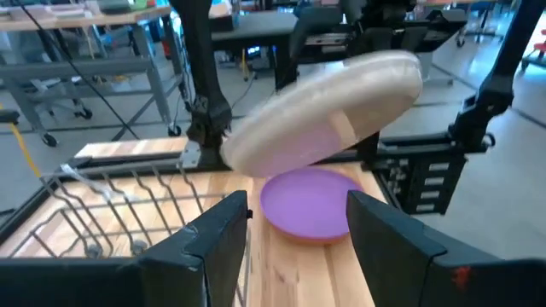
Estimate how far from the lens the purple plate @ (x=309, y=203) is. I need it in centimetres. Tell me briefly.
Depth: 53.1 centimeters.
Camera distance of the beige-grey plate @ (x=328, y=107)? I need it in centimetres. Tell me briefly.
Approximately 18.1 centimeters.
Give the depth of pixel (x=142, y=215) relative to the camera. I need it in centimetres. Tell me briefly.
Close to 54.9 centimeters.
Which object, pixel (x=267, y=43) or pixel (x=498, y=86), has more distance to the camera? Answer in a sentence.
It's pixel (x=267, y=43).
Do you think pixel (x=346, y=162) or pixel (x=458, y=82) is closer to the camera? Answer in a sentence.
Pixel (x=346, y=162) sits closer.
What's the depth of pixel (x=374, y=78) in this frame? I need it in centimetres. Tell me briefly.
Approximately 18.1 centimeters.
